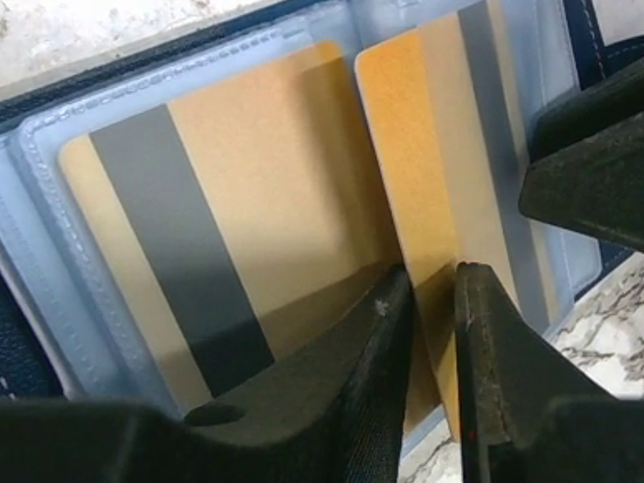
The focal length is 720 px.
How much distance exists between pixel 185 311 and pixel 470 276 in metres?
0.049

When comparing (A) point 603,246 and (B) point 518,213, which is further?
(A) point 603,246

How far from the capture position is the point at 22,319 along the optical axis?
0.388 feet

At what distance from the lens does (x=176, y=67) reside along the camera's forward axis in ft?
0.400

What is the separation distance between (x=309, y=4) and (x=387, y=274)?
0.179 feet

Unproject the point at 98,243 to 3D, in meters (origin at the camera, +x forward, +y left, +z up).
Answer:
(0.117, 0.033, 0.000)

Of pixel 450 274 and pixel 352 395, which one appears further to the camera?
pixel 450 274

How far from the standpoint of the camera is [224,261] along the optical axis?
130 mm

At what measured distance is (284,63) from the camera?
0.131 metres

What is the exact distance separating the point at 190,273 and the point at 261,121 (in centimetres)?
2.8

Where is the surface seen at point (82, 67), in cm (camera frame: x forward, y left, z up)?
(12.4, 3.8, 2.8)

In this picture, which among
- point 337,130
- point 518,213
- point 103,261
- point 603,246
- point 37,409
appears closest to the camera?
point 37,409

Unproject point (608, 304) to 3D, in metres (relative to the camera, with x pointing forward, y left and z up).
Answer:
(0.211, -0.087, -0.020)

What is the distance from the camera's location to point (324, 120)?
137 millimetres

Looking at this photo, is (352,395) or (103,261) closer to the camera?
(352,395)

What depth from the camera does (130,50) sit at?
127 mm

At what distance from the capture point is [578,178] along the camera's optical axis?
0.476 ft

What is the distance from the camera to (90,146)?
0.375 ft

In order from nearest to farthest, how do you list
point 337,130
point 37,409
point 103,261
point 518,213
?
point 37,409
point 103,261
point 337,130
point 518,213

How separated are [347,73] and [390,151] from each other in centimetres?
1.8

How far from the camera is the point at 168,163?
12.1cm

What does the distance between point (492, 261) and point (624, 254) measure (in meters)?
0.066
